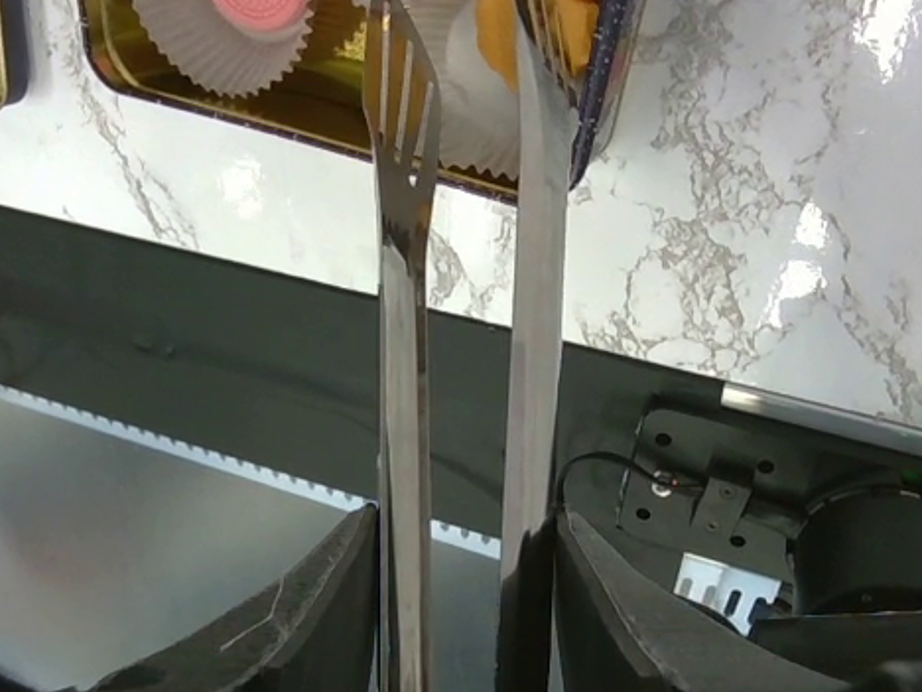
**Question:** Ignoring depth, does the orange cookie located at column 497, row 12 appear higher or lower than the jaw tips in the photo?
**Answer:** higher

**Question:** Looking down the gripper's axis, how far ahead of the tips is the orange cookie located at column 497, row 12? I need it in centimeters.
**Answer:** ~16.3cm

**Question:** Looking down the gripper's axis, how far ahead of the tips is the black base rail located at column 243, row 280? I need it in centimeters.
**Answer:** ~19.7cm

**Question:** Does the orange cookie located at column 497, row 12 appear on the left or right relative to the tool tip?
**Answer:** right

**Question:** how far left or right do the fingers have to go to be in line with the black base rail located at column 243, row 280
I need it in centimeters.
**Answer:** 10.2cm left

